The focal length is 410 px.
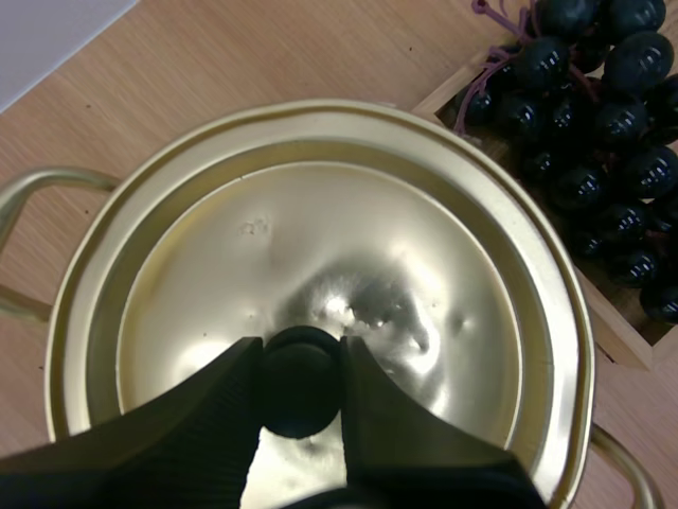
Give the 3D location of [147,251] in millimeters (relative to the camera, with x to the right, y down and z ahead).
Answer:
(-67, 0, 138)

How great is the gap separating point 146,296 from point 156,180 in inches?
1.53

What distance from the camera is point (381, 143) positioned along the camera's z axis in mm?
133

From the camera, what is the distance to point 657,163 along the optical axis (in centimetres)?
15.4

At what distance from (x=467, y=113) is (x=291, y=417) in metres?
0.145

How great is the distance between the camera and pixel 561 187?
17.1 cm

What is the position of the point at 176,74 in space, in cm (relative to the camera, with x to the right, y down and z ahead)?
(-9.0, -9.4, 21.6)

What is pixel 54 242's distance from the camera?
206 mm

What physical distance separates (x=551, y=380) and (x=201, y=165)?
0.430 ft

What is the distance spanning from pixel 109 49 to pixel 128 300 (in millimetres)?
156

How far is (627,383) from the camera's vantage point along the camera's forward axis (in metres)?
0.206

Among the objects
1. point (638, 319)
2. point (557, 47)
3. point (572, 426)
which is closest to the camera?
point (572, 426)

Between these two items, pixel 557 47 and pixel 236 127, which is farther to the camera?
pixel 557 47

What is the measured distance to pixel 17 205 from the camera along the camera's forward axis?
0.121 m

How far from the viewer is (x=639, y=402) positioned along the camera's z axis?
20.5 cm

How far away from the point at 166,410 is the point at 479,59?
194 mm

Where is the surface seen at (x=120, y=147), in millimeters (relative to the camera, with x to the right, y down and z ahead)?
(-117, -55, 212)

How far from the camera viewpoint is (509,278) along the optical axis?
134mm

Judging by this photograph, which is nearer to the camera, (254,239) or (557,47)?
(254,239)

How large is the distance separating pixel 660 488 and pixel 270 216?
22.9 cm

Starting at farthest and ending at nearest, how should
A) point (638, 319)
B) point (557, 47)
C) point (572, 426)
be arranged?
point (638, 319), point (557, 47), point (572, 426)

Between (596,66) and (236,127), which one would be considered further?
(596,66)

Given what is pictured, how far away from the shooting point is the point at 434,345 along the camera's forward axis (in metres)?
0.132
